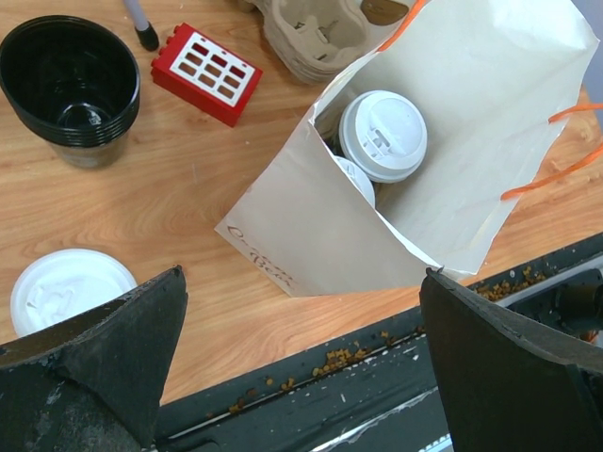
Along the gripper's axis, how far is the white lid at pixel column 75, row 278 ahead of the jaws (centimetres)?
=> 9.9 cm
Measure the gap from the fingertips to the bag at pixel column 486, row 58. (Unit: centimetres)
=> 27.6 cm
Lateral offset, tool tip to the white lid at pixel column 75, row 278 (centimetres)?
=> 19.1 cm to the left
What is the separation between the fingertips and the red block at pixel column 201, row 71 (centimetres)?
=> 34.1 cm
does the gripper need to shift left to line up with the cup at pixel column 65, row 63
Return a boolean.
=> true
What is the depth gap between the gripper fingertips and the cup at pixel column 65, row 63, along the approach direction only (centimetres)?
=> 22.4 cm
